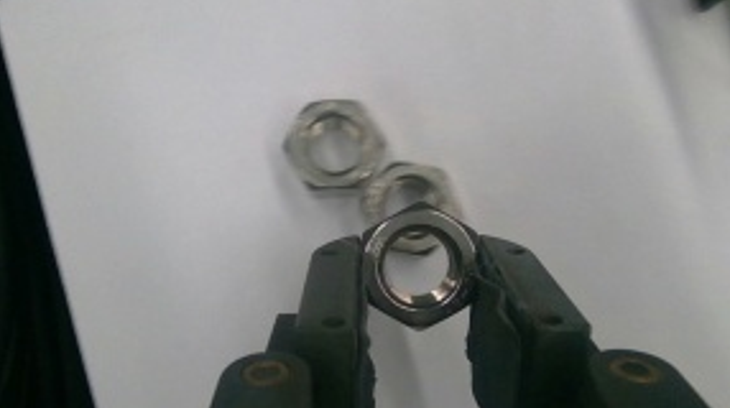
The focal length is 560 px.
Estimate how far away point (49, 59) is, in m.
0.137
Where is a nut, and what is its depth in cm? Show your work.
Position in the image: (330, 116)
Endpoints: (307, 105), (358, 182)
Apparent size = √((358 - 307)² + (182 - 105)²) = 92 px
True size ≈ 2.1 cm
Depth = focal length × true size / apparent size = 560 × 2.1 / 92 = 12.8 cm
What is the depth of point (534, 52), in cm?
14.2
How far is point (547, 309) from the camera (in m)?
0.076
